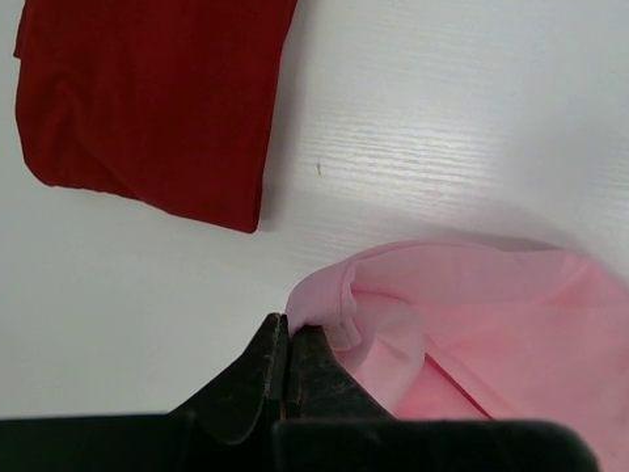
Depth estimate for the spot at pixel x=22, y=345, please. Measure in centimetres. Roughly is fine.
42 centimetres, roughly.
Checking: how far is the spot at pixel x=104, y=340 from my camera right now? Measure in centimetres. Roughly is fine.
The camera is 39 centimetres from the spot at pixel x=104, y=340.
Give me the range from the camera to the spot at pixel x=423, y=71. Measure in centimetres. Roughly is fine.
29 centimetres or so.
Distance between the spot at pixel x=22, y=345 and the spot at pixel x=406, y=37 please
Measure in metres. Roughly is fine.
Just about 0.38 metres.
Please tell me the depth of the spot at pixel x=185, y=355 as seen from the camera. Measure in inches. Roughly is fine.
The camera is 14 inches from the spot at pixel x=185, y=355.
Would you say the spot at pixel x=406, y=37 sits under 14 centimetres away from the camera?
No
